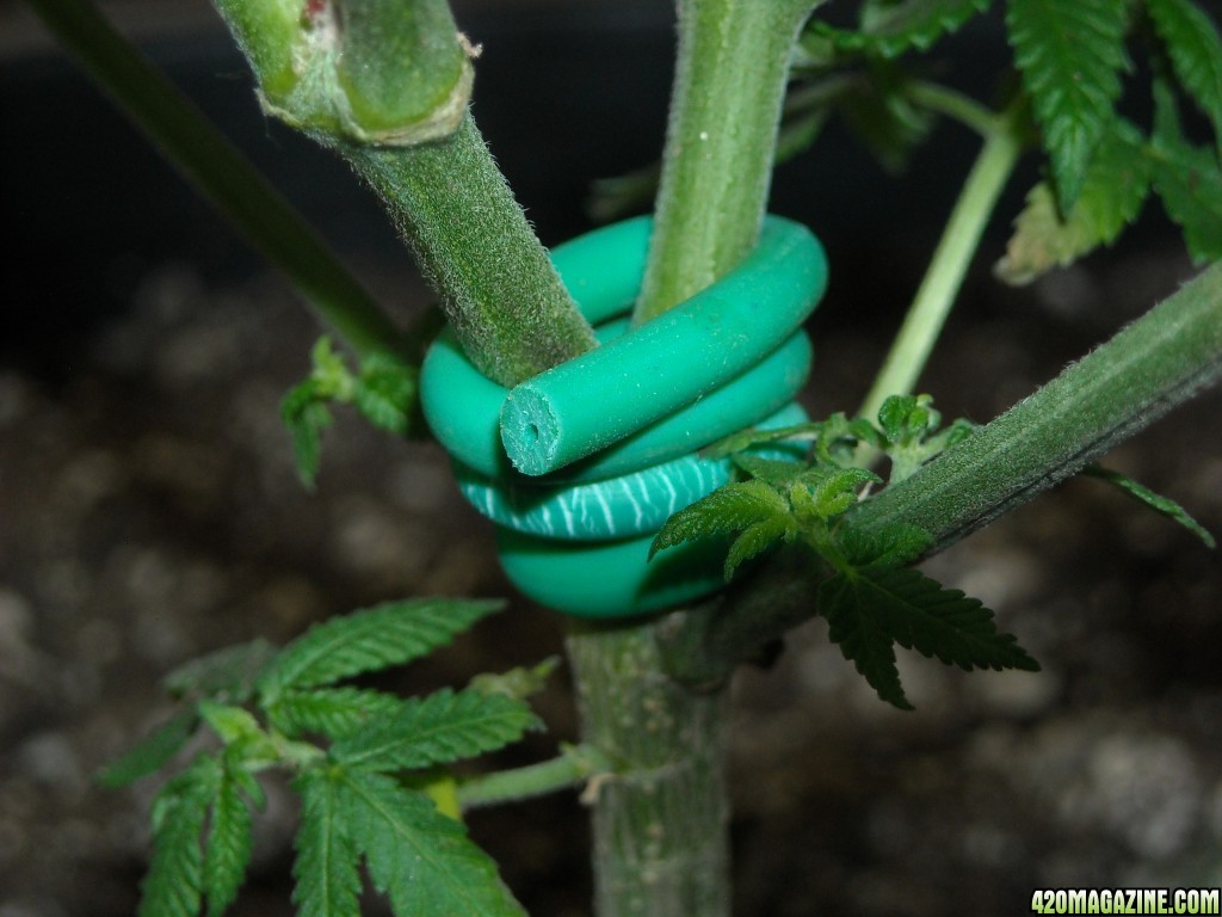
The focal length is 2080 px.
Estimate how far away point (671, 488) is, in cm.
17.8
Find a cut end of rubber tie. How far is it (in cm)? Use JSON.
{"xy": [529, 431], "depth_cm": 16.4}
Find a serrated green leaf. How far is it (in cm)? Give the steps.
Location: (370, 641)
Edges: (260, 677), (503, 602)
Size in pixels = sqrt((503 - 260)^2 + (677 - 602)^2) = 254 px
Real size ≈ 2.6 cm
Distance = focal length * real size / size in pixels = 2080 * 2.6 / 254 = 21.3 cm
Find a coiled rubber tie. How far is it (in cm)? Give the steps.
Location: (625, 418)
Edges: (501, 561), (806, 227)
Size in pixels = sqrt((806 - 501)^2 + (561 - 227)^2) = 452 px
Real size ≈ 3.9 cm
Distance = focal length * real size / size in pixels = 2080 * 3.9 / 452 = 17.9 cm
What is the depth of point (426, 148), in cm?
15.5
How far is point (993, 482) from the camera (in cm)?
16.3
